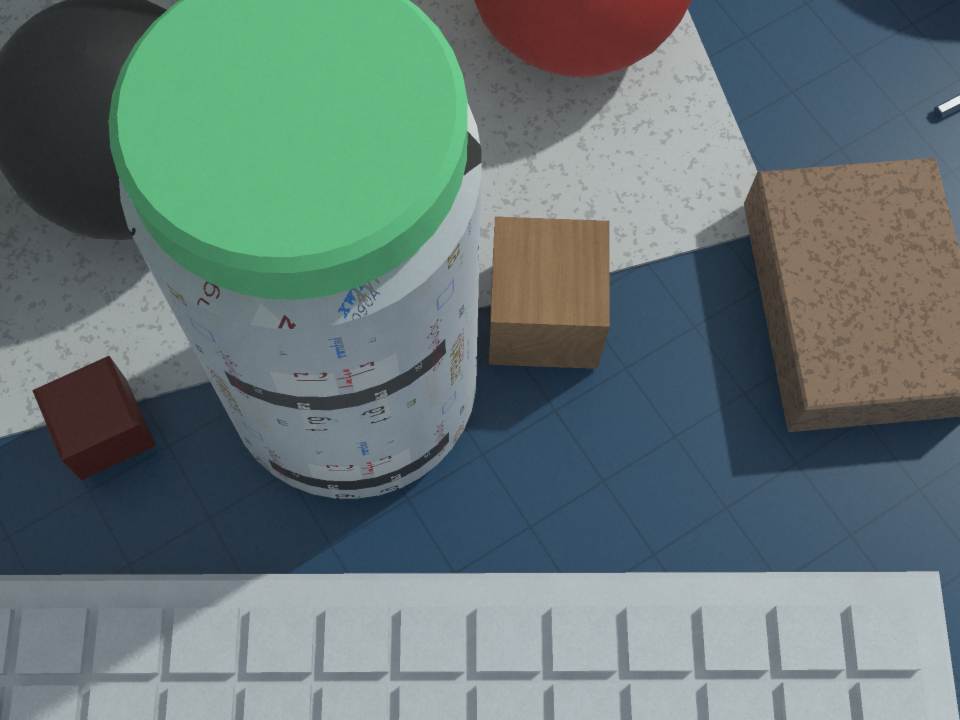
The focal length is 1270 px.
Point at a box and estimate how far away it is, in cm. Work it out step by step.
Position in the image: (859, 292)
Opposite edges: (846, 165), (869, 424)
Span in the image = √((869 - 846)² + (424 - 165)²) = 260 px
Actual span ≈ 7.4 cm
Depth = focal length × actual span / span in the image = 1270 × 7.4 / 260 = 36.1 cm
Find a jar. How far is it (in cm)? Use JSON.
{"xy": [312, 226], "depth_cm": 21.4}
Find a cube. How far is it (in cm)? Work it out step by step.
Position in the image: (93, 418)
Opposite edges: (72, 372), (114, 464)
Span in the image = √((114 - 72)² + (464 - 372)²) = 101 px
Actual span ≈ 2.8 cm
Depth = focal length × actual span / span in the image = 1270 × 2.8 / 101 = 35.2 cm
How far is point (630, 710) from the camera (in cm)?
31.3
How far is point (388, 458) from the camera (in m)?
0.313
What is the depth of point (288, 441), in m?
0.297
